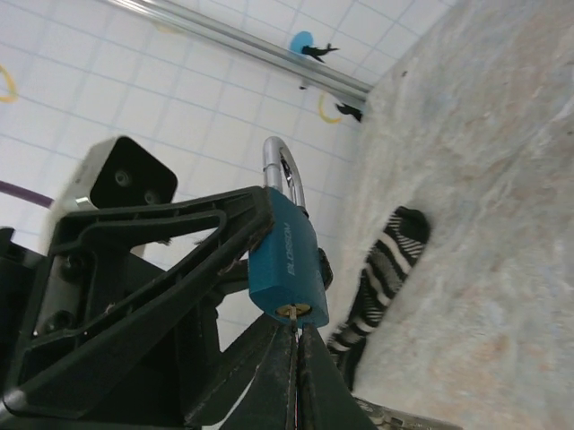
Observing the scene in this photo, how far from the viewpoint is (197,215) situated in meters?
0.11

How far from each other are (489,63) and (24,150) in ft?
2.33

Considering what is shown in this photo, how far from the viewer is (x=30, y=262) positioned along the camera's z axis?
0.12 meters

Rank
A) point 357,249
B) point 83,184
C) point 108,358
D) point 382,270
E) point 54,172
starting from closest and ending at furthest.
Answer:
1. point 108,358
2. point 83,184
3. point 382,270
4. point 357,249
5. point 54,172

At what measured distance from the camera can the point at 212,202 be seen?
110 millimetres

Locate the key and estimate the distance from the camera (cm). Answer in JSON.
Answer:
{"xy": [293, 325], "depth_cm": 9.0}

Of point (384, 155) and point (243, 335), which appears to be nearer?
point (243, 335)

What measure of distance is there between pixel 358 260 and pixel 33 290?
1.512 ft

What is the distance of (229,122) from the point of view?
702 mm

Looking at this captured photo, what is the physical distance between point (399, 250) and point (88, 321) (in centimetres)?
35.9

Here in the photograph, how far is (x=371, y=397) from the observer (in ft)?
1.26

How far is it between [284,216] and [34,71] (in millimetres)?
731

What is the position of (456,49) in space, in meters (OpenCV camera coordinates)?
(0.210, -0.210, 0.441)

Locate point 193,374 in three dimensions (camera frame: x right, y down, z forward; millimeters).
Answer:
(-38, 62, 137)

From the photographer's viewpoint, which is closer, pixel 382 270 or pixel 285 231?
pixel 285 231

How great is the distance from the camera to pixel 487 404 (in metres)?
0.25

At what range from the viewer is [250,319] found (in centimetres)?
65.9

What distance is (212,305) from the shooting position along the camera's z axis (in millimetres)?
159
